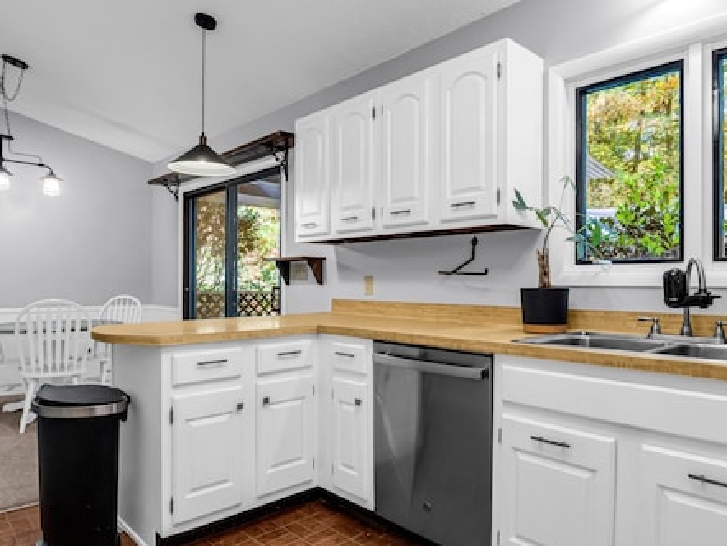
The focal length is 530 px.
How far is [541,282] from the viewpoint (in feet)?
7.95

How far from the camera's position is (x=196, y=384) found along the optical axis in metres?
2.26

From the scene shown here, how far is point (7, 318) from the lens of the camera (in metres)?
5.22

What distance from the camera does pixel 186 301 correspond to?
217 inches

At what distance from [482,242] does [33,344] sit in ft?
11.2

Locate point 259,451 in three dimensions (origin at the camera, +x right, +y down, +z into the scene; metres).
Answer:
(-0.48, 0.83, 2.46)

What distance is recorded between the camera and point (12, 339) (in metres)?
4.83

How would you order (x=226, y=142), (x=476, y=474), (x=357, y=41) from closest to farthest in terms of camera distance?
(x=476, y=474), (x=357, y=41), (x=226, y=142)

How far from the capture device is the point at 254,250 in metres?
4.64

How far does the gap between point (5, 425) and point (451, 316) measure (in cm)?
363

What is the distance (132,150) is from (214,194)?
1441 millimetres

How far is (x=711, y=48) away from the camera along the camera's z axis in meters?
2.06

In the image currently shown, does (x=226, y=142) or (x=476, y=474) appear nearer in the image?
(x=476, y=474)

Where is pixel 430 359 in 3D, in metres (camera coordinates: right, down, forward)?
(0.27, 0.35, 2.11)

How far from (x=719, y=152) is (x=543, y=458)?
138cm

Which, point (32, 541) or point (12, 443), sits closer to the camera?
point (32, 541)

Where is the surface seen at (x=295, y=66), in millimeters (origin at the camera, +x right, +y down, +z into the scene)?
(-449, -1365, 3587)

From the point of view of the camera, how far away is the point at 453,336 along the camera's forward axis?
81.2 inches

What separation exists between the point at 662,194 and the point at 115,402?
243cm

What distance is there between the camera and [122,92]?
4508mm

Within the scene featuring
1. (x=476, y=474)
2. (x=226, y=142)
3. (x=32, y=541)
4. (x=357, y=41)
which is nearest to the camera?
(x=476, y=474)

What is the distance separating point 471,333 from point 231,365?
106cm
